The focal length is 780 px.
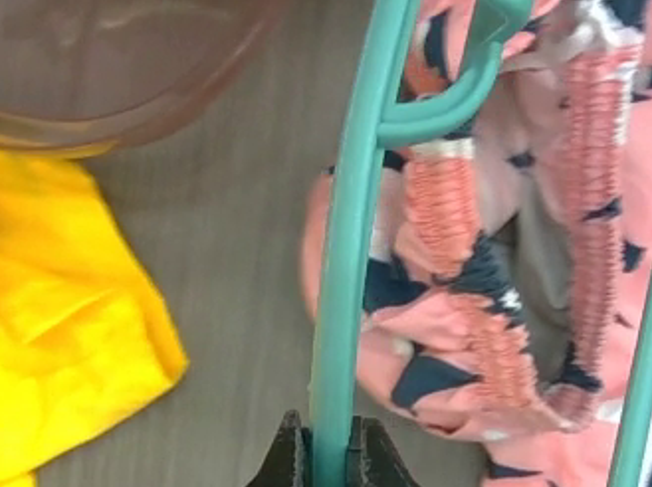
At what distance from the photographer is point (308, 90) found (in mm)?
394

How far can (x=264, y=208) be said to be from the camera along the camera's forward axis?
388mm

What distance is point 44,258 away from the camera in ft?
1.25

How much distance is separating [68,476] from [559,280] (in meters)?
0.26

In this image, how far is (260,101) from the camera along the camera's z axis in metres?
0.40

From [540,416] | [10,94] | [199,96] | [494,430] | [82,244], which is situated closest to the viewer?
[540,416]

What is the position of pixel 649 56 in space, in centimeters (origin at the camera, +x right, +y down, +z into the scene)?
(12.5, -7.2, 30.5)

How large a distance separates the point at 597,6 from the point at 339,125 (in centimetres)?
15.4

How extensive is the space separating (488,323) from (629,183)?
0.10m

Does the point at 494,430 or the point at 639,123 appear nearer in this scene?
the point at 494,430

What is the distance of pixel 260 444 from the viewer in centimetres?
36.7

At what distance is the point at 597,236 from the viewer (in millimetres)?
260

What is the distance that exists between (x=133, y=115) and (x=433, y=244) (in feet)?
0.42

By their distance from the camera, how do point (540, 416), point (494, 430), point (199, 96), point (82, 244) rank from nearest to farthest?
point (540, 416), point (494, 430), point (199, 96), point (82, 244)

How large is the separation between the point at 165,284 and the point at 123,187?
0.06 meters

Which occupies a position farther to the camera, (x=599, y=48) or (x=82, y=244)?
(x=82, y=244)

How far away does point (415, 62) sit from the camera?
305 mm

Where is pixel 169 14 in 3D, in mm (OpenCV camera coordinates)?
(-79, -115, 413)

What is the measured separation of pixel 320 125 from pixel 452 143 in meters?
0.15

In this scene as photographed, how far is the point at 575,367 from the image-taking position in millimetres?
260

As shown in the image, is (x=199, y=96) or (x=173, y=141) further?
(x=173, y=141)

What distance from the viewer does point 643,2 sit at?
258 millimetres

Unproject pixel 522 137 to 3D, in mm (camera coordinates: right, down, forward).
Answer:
(78, -42, 313)
